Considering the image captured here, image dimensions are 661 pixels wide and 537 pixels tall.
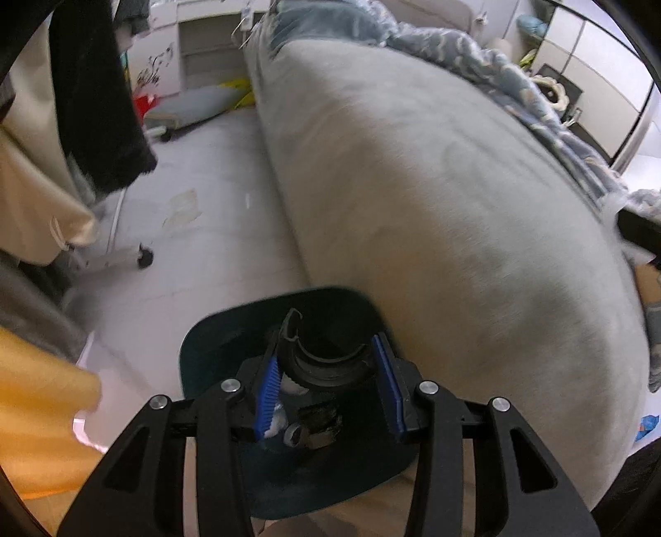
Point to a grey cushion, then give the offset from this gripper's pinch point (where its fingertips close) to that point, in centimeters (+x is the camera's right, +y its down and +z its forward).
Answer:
(193, 105), offset (-58.8, -76.9, 68.5)

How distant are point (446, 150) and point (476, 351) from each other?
7.28 inches

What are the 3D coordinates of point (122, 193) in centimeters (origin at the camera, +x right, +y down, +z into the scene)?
(-69.5, -26.9, 61.7)

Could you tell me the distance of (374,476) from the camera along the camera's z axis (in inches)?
7.93

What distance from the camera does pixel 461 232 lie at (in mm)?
173

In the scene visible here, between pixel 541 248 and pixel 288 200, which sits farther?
pixel 288 200

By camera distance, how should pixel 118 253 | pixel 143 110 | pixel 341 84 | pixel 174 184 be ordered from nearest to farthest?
pixel 341 84, pixel 118 253, pixel 174 184, pixel 143 110

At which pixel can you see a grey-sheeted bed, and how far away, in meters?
[434, 198], 0.193 meters

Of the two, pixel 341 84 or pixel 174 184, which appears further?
pixel 174 184

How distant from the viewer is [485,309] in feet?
0.497

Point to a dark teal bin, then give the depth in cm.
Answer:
[198,351], 23.7 cm

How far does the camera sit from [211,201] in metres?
0.674

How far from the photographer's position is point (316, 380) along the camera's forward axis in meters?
0.104

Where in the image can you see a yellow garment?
(37, 413)

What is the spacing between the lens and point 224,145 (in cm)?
82.8

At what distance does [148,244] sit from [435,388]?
2.393ft

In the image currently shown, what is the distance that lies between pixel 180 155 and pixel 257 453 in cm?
97.7

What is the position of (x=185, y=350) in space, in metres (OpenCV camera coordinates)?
(-0.141, 0.076, 0.213)

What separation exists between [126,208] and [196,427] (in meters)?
0.859

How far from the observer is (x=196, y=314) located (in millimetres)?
502

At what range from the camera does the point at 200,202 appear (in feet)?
2.182
